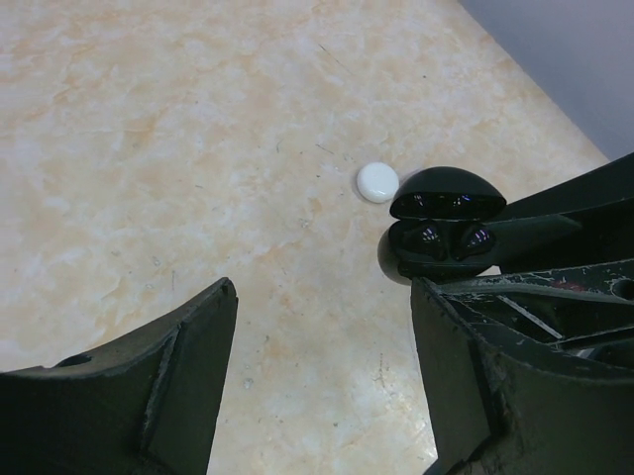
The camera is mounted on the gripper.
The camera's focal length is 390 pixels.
**Question:** Answer this for the image: the point at [381, 38] closer to the camera than the point at [345, 284]? Answer yes or no.
**Answer:** No.

**Question:** Determine the distance from the point at [345, 284] to the point at [381, 38]. Use a full sentence.
**Answer:** Going straight from the point at [345, 284] to the point at [381, 38] covers 0.374 meters.

**Question:** Distance of the point at [268, 18] from the lens? Use a full sentence.
**Answer:** Relative to the camera, the point at [268, 18] sits at a depth of 0.521 meters.

**Question:** Report the depth value at the point at [202, 319]. Use a full sentence.
**Answer:** Seen from the camera, the point at [202, 319] lies at a depth of 0.107 meters.

